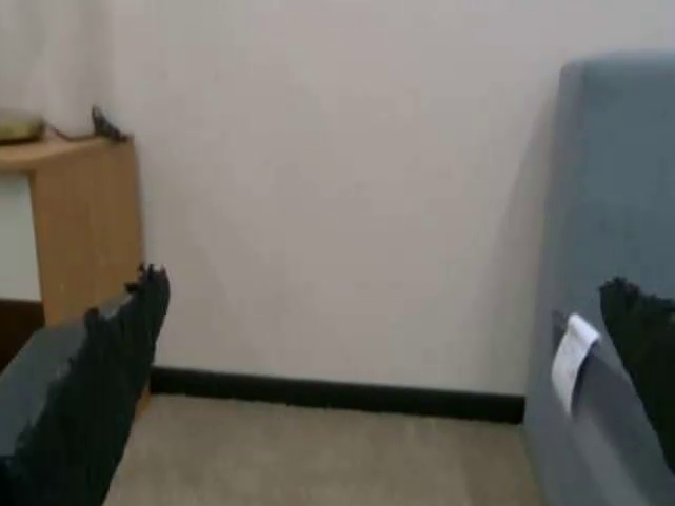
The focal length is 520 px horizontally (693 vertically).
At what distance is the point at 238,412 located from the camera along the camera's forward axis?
1.095 metres

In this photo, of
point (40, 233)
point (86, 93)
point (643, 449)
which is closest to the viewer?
point (643, 449)

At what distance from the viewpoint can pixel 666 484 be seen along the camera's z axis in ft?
1.569

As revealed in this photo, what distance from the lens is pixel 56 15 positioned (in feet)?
3.411

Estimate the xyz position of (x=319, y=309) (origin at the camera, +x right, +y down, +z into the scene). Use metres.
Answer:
(-0.039, 0.092, 1.093)

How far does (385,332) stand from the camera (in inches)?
42.89

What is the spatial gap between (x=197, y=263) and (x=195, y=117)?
22.9 centimetres

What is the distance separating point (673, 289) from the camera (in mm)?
832

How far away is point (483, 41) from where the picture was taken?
3.201 feet

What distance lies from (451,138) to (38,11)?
84.6 cm

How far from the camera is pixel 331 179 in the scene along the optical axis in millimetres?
1046

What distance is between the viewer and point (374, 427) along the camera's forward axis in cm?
106.9

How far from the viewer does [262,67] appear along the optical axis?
1021 millimetres

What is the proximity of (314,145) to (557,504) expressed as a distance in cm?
65.6

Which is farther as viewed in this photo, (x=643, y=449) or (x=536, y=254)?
(x=536, y=254)

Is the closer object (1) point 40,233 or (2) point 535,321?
(1) point 40,233

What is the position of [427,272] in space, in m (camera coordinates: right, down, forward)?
(0.185, 0.032, 1.060)

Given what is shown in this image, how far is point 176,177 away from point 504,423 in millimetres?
803

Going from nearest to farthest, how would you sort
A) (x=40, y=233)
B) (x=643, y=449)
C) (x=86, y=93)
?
(x=643, y=449) → (x=40, y=233) → (x=86, y=93)

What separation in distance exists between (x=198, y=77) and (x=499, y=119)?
0.595 meters

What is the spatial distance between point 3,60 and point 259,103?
0.538 m

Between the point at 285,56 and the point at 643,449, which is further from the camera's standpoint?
the point at 285,56

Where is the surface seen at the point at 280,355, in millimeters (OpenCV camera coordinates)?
(-125, 169, 1117)
